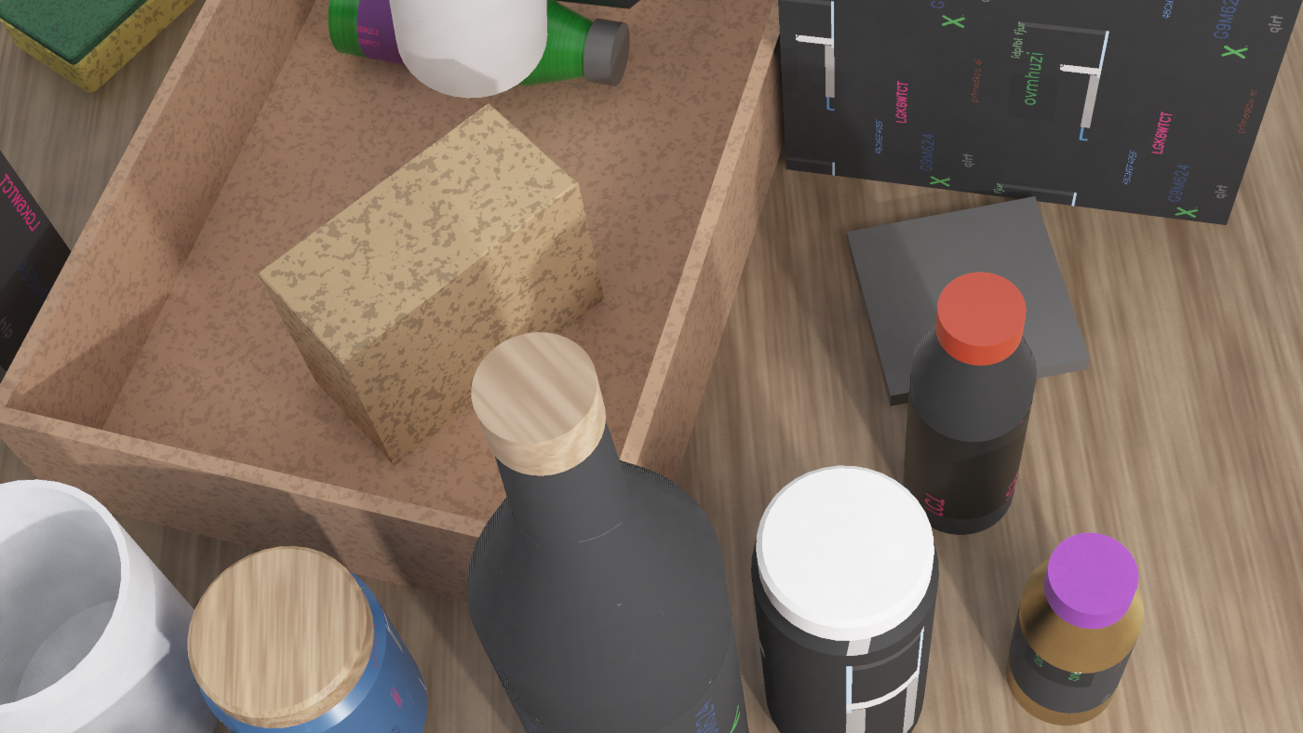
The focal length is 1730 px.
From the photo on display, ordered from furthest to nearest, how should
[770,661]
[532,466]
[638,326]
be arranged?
[638,326] → [770,661] → [532,466]

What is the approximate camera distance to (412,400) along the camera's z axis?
28.13 inches

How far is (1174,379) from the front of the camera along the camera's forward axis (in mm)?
728

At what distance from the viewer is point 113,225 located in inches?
29.02

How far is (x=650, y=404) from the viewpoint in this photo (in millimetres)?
660

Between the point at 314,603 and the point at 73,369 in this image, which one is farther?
the point at 73,369

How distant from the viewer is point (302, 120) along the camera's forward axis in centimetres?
83.9

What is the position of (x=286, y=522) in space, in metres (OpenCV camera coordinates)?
(-0.146, 0.062, 0.688)

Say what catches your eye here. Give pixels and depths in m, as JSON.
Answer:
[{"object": "tile", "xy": [947, 251], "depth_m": 0.759}]

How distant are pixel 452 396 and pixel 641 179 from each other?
5.70 inches

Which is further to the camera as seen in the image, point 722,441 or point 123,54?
point 123,54

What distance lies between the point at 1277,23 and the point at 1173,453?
0.18 metres

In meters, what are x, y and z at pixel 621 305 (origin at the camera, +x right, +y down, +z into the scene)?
(-0.013, -0.027, 0.769)

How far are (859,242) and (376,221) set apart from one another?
0.21 metres

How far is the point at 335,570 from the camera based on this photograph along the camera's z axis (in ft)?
2.01

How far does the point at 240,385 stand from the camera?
0.77 m

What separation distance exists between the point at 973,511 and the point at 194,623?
29.9 centimetres

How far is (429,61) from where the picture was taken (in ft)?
2.50
